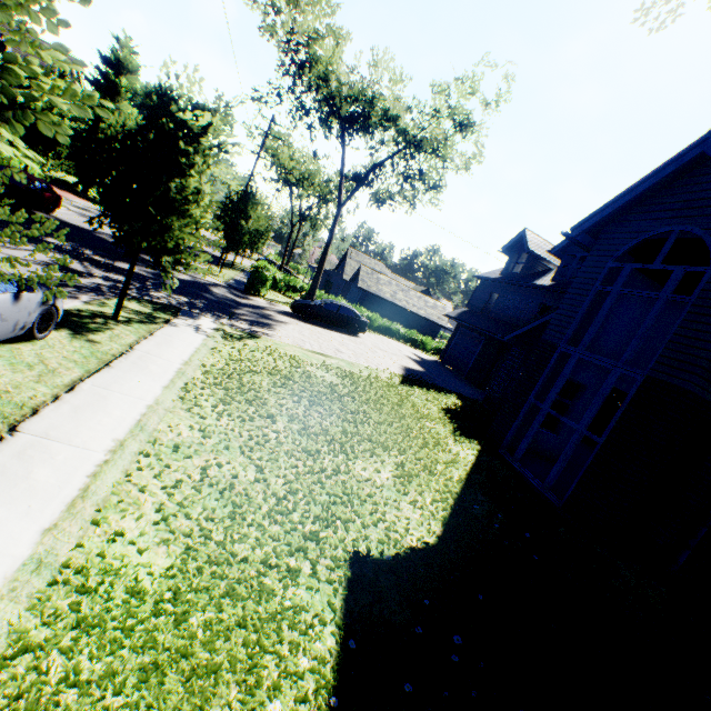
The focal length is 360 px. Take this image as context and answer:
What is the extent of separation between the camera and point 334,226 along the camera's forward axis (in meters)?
28.2

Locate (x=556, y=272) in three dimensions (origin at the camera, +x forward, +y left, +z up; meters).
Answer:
(20.11, -11.34, 4.68)

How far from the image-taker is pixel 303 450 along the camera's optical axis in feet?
24.6

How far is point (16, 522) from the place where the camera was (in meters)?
3.60

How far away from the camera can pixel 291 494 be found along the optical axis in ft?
19.5

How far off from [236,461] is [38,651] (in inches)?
137

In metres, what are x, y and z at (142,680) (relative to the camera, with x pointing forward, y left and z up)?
(2.94, 1.76, -2.68)

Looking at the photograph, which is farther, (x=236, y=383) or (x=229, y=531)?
(x=236, y=383)

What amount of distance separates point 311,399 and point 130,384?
4414 millimetres

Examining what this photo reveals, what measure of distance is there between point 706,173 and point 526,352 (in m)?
9.04

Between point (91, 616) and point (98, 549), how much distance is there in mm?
802

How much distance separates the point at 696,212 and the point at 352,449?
9.36 m

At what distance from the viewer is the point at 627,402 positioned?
7.82m

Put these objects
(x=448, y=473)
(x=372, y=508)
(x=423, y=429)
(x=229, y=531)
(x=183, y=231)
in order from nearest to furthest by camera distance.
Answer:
(x=229, y=531), (x=372, y=508), (x=448, y=473), (x=183, y=231), (x=423, y=429)

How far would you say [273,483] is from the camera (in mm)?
6086

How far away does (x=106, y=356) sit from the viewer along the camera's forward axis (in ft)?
24.7

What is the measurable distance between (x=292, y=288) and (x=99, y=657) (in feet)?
101

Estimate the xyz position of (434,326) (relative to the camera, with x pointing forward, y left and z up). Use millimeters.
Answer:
(39781, -8889, 3294)

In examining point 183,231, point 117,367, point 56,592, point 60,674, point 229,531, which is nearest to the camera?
point 60,674

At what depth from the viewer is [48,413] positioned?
5.22 meters

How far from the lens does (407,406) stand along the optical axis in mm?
12578

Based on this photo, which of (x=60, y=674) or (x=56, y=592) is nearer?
(x=60, y=674)

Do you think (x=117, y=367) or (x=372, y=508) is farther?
(x=117, y=367)
